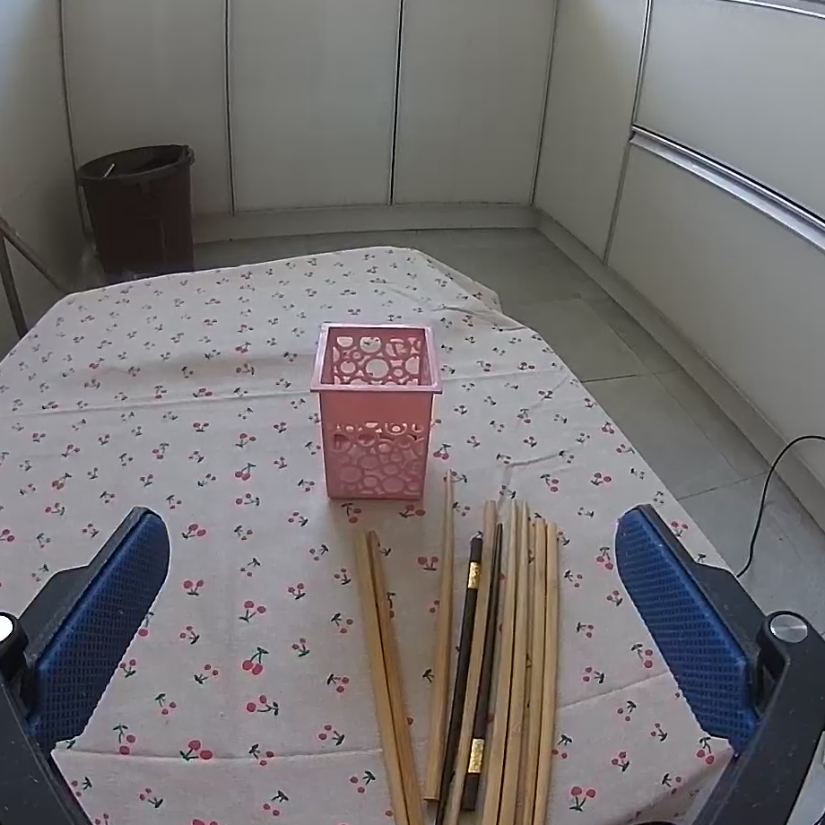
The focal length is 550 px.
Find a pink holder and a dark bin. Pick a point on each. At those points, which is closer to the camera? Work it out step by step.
Pink holder: at (376, 423), depth ≈ 34.2 cm
Dark bin: at (138, 206), depth ≈ 97.3 cm
Comparison: 34.2 < 97.3
Closer: pink holder
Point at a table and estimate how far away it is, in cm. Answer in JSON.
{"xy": [56, 457], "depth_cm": 38.8}
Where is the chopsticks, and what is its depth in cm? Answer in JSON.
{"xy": [486, 673], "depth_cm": 27.4}
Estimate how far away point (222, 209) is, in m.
1.30
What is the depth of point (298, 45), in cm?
110.7
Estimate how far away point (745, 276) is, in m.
0.76
